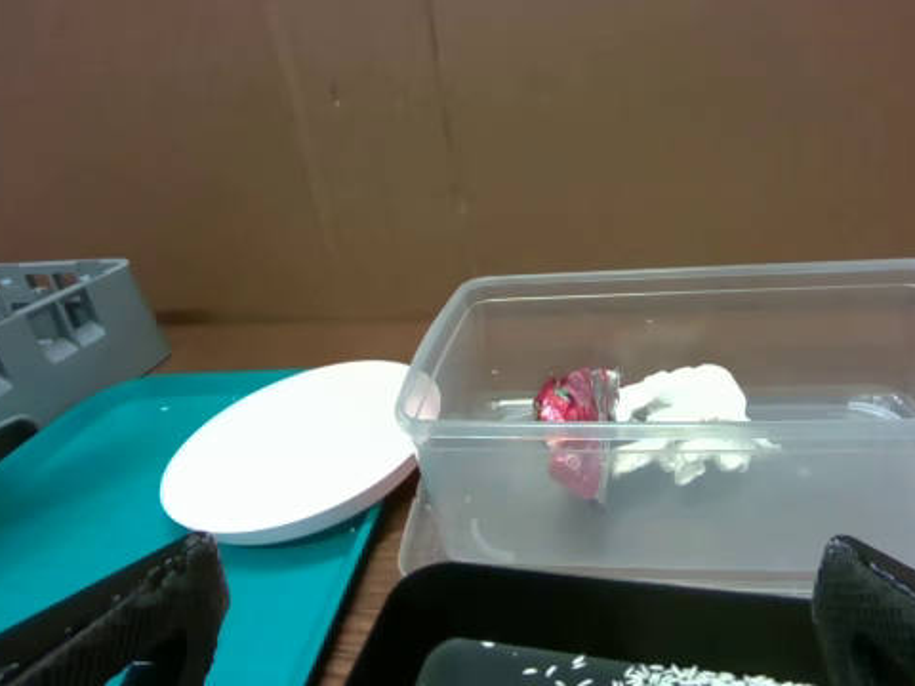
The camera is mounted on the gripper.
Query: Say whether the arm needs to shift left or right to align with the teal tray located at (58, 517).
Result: left
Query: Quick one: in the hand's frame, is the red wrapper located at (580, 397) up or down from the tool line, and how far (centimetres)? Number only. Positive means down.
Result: +13.1
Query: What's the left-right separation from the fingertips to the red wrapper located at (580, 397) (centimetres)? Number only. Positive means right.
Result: +4.0
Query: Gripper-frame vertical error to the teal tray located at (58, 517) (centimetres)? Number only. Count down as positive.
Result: +20.5
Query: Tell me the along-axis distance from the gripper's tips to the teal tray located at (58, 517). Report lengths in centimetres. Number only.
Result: 24.8
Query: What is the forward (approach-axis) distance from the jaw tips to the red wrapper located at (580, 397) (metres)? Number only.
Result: 0.282
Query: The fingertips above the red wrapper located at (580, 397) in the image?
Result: no
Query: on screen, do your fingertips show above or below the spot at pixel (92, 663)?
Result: above
